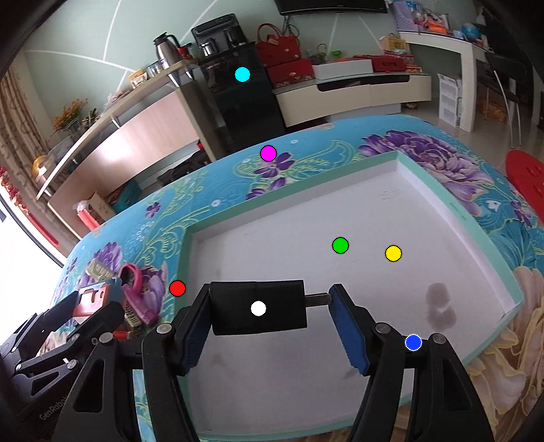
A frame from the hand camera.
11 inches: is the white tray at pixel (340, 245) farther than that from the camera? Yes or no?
No
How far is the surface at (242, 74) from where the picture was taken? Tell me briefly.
About 33.9 inches.
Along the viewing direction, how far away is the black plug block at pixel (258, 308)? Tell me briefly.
Close to 3.8 inches.
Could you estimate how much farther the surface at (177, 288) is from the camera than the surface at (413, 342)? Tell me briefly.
4.8 inches, approximately.
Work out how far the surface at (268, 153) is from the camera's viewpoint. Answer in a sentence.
Its depth is about 13.5 inches.
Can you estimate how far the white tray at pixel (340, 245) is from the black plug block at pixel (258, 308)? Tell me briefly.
About 4.8 inches, straight-line.
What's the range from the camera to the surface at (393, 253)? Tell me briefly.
Roughly 6.5 inches.
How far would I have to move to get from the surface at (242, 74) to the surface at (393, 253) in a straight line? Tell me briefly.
~44.7 inches
